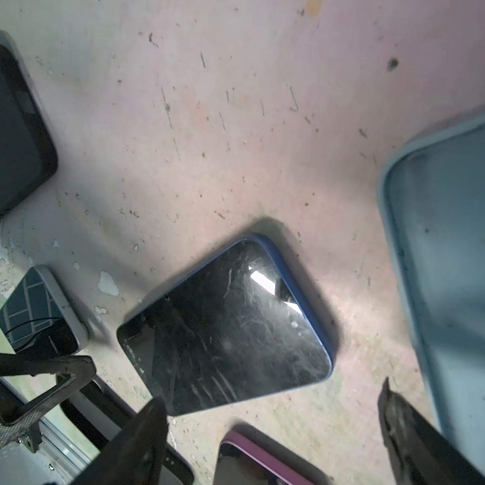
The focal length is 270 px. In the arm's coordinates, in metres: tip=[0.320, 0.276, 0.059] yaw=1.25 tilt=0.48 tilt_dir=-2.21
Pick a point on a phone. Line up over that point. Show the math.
Phone: pixel (228, 340)
Spot straight below the gripper: (303, 348)
Offset right in the image ≈ -0.040 m
Offset up in the image ≈ -0.008 m (measured parallel to the ground, though from here the point appears above the landing spot)
Image right, in the arm's axes = (cos(yaw), sin(yaw)) = (cos(1.25), sin(1.25)) = (0.315, 0.949)
Image up, in the arm's axes = (-sin(yaw), cos(yaw)) = (-0.949, 0.315)
Move = offset right * image right + offset up * image up = -0.040 * (0.315, 0.949) + (-0.008) * (-0.949, 0.315) = (-0.005, -0.040) m
Target = tip + move = (0.320, 0.276) + (-0.005, -0.040) = (0.315, 0.236) m
Length of the move = sqrt((-0.005)^2 + (-0.040)^2) = 0.040 m
Lined up before moving (within 0.02 m)? 0.040 >= 0.02, so no
